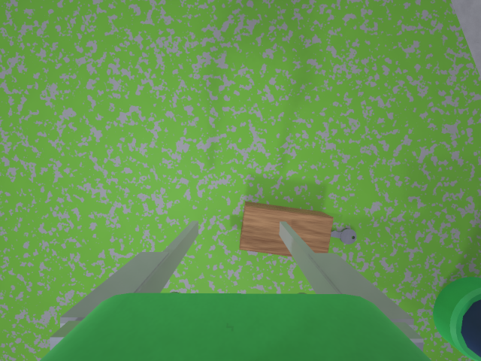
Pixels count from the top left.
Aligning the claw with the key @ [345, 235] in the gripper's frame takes 0.13 metres right and 0.02 metres down.
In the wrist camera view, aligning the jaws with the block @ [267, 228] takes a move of 0.03 metres right and 0.01 metres down.
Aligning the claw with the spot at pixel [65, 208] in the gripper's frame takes 0.21 metres left and 0.01 metres up.
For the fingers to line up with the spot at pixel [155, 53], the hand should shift 0.10 metres left.
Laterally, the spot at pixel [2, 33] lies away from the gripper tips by 0.28 metres left.
